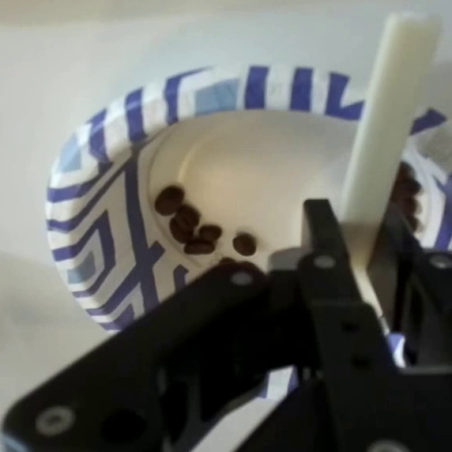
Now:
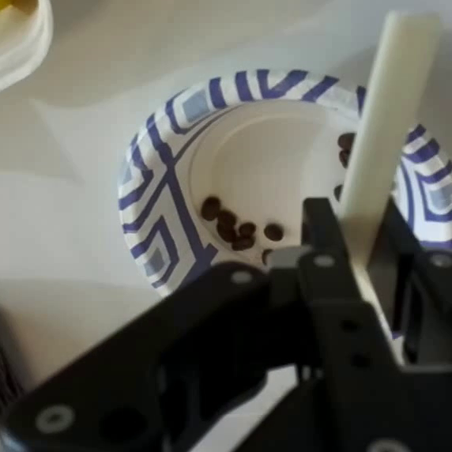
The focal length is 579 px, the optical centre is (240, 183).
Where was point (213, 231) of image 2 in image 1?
[165, 228]
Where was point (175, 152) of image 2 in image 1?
[147, 141]
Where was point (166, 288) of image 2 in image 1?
[92, 299]
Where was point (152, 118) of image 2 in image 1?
[135, 96]
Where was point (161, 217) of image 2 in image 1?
[104, 213]
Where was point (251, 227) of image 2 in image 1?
[217, 231]
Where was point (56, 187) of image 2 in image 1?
out of view
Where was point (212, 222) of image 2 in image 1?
[166, 217]
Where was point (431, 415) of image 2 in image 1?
on the gripper
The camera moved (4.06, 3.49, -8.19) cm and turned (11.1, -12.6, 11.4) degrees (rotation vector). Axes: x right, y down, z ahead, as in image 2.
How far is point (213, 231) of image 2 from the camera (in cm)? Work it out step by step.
Match in image 1: (165, 228)
Lens distortion: small
With the camera's turn undone = (165, 228) rotated by (-11.1, 12.6, -11.4) degrees = (314, 345)
Shift in y = 345 - 231 = 114 px
Pixels from centre = 345 - 183 = 162 px
Depth = (focal length * move down - pixels from centre * move ahead) / shift = (579 * 3.49 - 162 * (-8.19)) / 114 = (2020.71 - (-1326.78)) / 114 = 3347.49 / 114 = 29.4 cm
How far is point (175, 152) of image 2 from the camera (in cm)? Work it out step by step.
Match in image 1: (147, 141)
Lens distortion: small
With the camera's turn undone = (147, 141) rotated by (-11.1, 12.6, -11.4) degrees = (279, 260)
Shift in y = 260 - 152 = 108 px
Pixels from centre = 260 - 183 = 77 px
Depth = (focal length * move down - pixels from centre * move ahead) / shift = (579 * 3.49 - 77 * (-8.19)) / 108 = (2020.71 - (-630.63)) / 108 = 2651.34 / 108 = 24.5 cm
